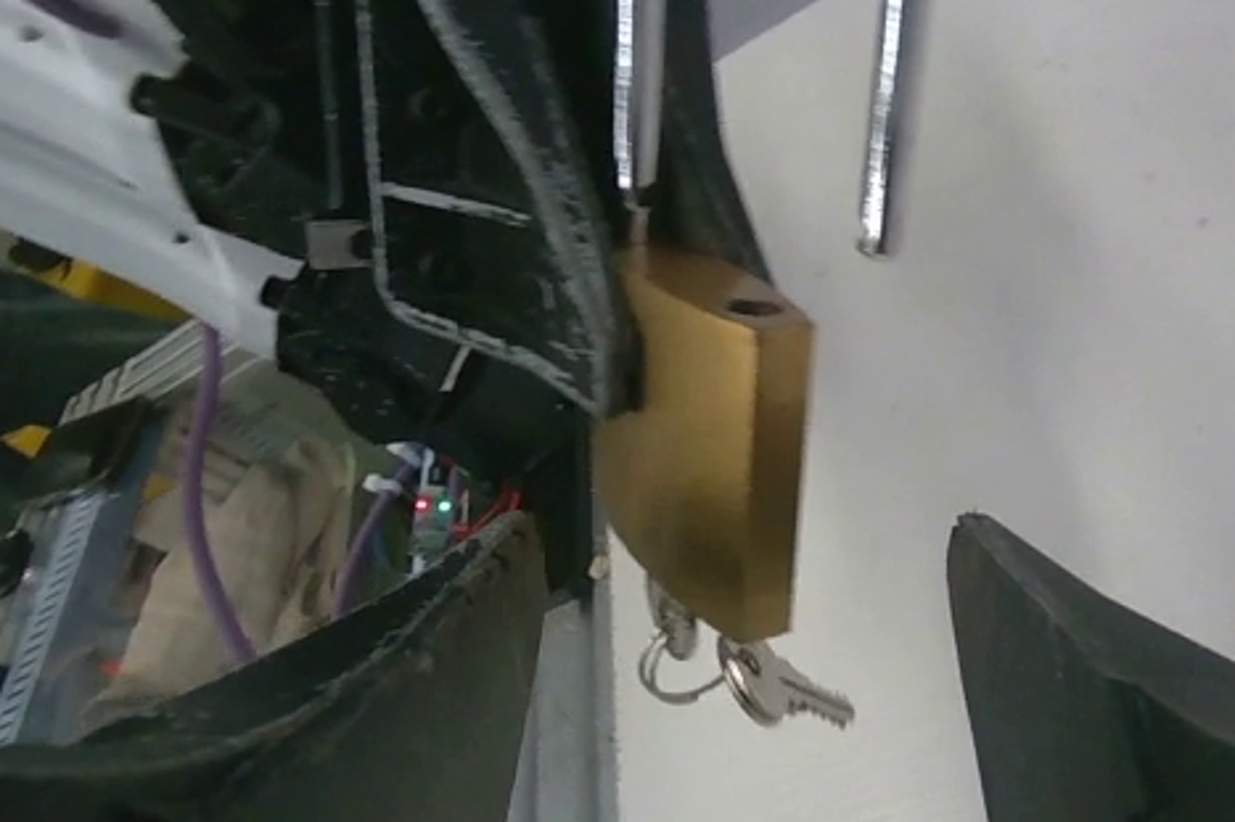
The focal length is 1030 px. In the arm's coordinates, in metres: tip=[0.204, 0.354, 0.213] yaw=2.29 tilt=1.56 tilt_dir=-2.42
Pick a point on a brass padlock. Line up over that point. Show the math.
Brass padlock: at (696, 471)
Where the gripper would land: (747, 533)
Offset right in the image ~ 0.001 m
Offset up in the image ~ 0.002 m
Image right, in the arm's axes = (cos(yaw), sin(yaw)) = (cos(2.29), sin(2.29)) = (-0.659, 0.752)
Image up, in the arm's axes = (-sin(yaw), cos(yaw)) = (-0.752, -0.659)
Move = offset right * image right + offset up * image up = 0.001 * (-0.659, 0.752) + 0.002 * (-0.752, -0.659) = (-0.002, -0.001) m
Goal = tip + move = (0.204, 0.354) + (-0.002, -0.001) = (0.202, 0.353) m
Length of the move = sqrt((-0.002)**2 + (-0.001)**2) = 0.002 m
Already lined up (within 0.02 m)? 0.002 < 0.02, so yes
